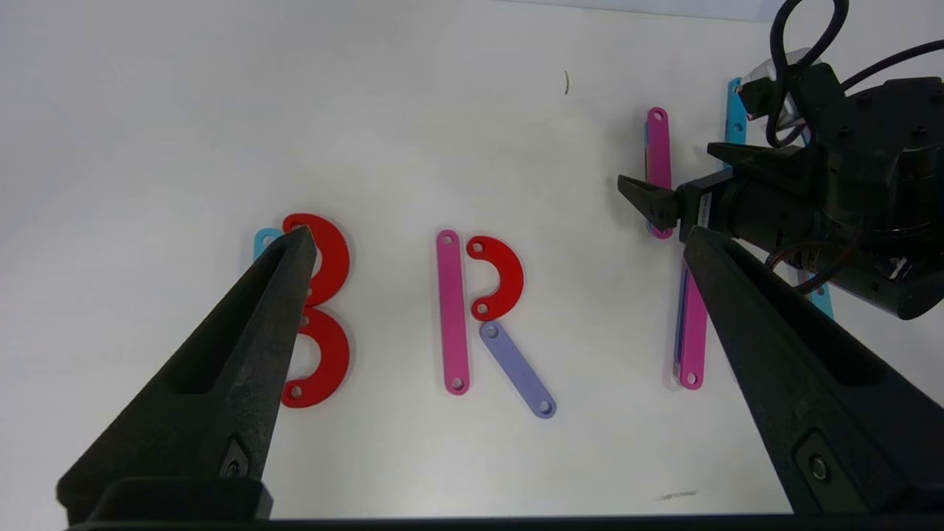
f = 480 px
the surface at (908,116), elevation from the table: 0.198 metres
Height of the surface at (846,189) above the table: 0.172 metres
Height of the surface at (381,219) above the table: 0.000 metres
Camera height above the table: 0.370 metres
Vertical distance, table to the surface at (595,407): 0.000 metres
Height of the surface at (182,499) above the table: 0.298 metres
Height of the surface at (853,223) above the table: 0.164 metres
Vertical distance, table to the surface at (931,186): 0.192 metres
